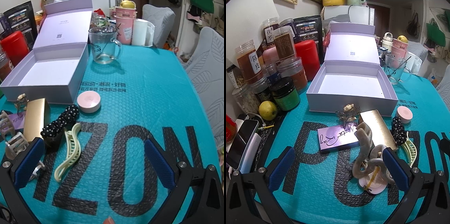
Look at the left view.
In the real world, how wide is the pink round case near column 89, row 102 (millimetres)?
Maybe 49 millimetres.
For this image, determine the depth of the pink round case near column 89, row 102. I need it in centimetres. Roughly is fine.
About 25 centimetres.
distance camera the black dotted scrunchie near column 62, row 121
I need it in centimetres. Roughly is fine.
The black dotted scrunchie near column 62, row 121 sits about 21 centimetres away.
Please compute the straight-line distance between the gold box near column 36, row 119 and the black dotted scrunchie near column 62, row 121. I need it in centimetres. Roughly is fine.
That's roughly 5 centimetres.
